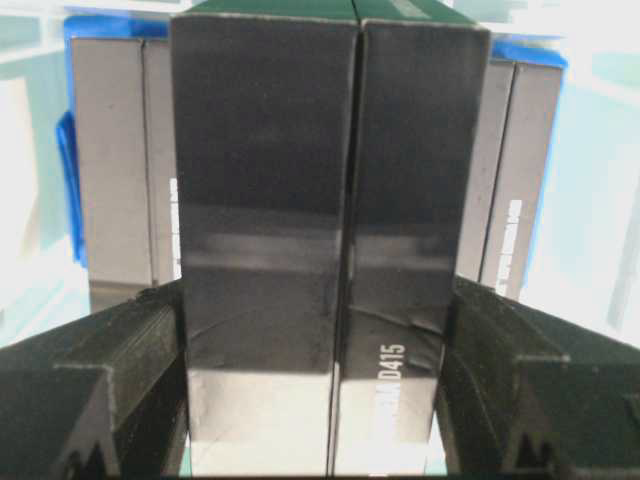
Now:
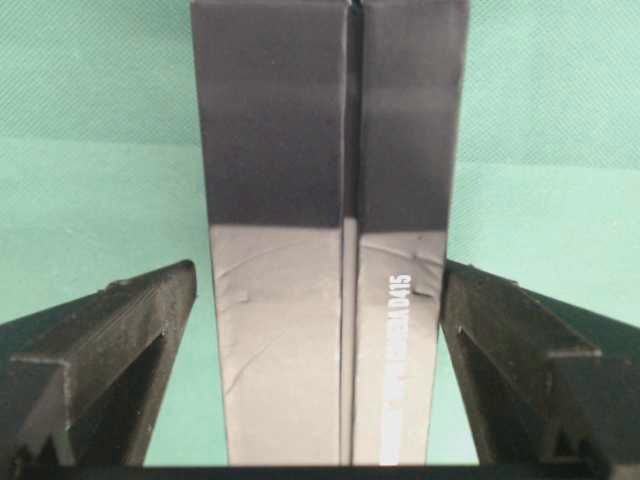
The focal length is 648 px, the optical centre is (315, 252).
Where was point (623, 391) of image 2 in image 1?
on the gripper
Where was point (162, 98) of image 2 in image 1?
hidden
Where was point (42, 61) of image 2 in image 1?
hidden
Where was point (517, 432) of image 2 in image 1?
on the gripper
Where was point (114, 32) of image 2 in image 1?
hidden
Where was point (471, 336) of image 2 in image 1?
on the gripper
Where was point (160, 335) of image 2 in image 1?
on the gripper
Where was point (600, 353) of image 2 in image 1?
on the gripper
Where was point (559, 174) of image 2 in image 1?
hidden
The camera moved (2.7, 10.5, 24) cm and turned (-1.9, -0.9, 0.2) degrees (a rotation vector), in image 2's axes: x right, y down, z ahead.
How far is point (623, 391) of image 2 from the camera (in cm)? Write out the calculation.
Same point in image 1: it moves with the camera, so can't triangulate
Depth by eye ≈ 8.1 cm
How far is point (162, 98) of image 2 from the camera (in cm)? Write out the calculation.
Same point in image 1: hidden, so can't triangulate
Depth by eye ≈ 20.9 cm
